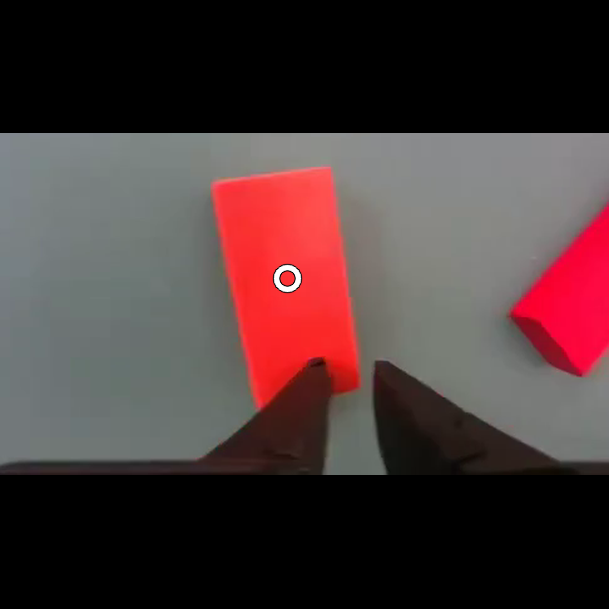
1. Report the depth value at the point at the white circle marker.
about 10.8 cm
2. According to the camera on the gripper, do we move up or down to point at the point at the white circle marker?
up
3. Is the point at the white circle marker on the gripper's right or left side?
left
